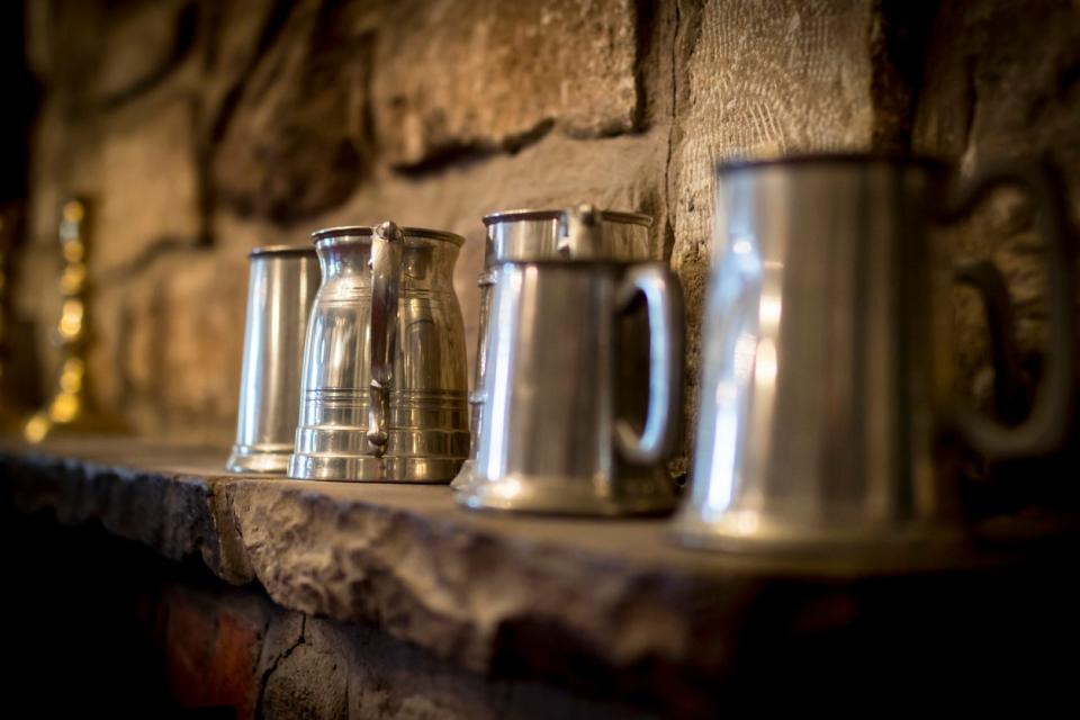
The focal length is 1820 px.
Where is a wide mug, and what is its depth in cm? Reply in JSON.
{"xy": [852, 354], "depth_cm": 57.4}
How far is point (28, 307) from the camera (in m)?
1.672
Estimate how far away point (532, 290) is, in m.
0.658
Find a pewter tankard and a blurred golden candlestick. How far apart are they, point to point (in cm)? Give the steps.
Pewter tankard: at (546, 244), depth ≈ 74.7 cm
Blurred golden candlestick: at (72, 341), depth ≈ 145.4 cm
Difference in the image plane ≈ 37.7 cm
Depth difference = 145.4 - 74.7 = 70.7 cm
Total distance = √(difference in the image plane² + depth difference²) = √(37.7² + 70.7²) = 80.1 cm
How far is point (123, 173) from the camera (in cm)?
141.9
